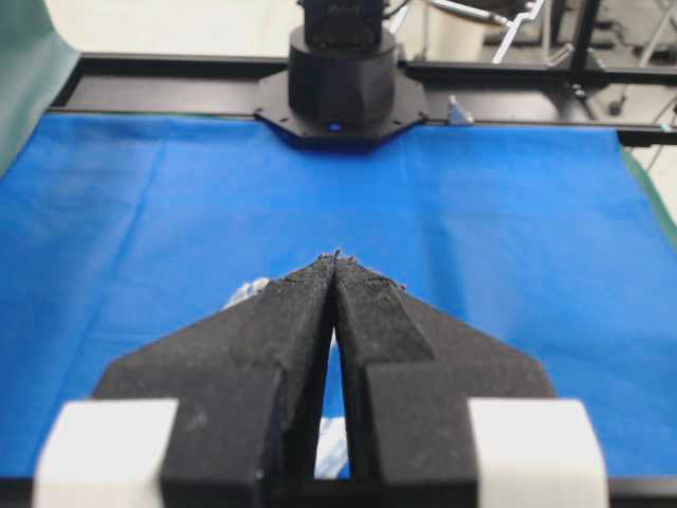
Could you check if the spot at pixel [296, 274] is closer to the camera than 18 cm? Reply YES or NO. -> YES
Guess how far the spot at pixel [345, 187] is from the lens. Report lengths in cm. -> 70 cm
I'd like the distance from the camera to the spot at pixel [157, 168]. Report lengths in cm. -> 73 cm
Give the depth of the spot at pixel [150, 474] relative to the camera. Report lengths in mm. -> 72 mm
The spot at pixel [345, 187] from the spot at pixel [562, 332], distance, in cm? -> 27 cm
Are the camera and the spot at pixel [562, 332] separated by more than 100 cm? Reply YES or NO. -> NO
